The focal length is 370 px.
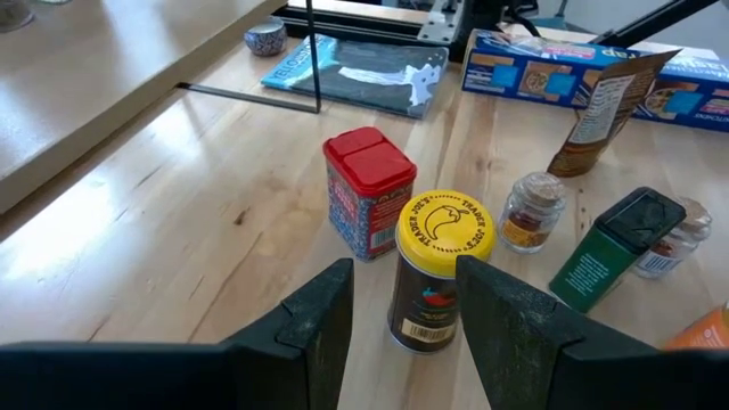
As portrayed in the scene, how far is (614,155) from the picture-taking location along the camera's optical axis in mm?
397

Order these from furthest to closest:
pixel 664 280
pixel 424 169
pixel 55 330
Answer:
pixel 424 169 → pixel 664 280 → pixel 55 330

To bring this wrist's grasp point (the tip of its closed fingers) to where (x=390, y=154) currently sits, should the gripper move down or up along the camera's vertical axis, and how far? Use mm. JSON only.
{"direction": "up", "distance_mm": 57}

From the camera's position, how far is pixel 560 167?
360 millimetres

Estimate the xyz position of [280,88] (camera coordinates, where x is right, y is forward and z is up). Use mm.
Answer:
(-112, 477, 155)

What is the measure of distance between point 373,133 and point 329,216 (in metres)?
0.088

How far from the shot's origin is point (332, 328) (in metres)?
0.074

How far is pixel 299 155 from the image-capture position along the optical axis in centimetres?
38.8

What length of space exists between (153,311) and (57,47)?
0.184 metres

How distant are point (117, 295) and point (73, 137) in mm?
152

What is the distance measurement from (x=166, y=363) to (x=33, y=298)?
0.331m

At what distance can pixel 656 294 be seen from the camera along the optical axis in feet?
0.923

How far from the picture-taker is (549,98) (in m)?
0.458

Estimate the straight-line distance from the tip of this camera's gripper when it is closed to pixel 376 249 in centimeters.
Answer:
18.2

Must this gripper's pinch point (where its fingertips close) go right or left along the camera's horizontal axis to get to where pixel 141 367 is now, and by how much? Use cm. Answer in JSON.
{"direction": "left", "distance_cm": 3.2}

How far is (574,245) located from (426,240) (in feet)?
0.662

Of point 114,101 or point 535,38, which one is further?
point 535,38

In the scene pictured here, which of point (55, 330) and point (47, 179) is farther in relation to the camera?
point (55, 330)

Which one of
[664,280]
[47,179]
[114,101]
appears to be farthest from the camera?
[664,280]

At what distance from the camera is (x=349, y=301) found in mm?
92

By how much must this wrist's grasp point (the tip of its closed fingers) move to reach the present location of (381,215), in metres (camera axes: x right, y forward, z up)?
(0.000, 0.151, 0.014)

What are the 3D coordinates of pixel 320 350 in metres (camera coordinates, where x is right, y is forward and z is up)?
(-0.008, 0.065, -0.025)

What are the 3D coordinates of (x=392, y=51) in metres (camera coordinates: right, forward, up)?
(0.037, 0.534, 0.227)

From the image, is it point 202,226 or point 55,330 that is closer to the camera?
point 55,330

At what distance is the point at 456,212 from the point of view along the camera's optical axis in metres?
0.188

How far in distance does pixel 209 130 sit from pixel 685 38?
2.293 metres

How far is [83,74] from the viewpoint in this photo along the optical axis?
205 mm
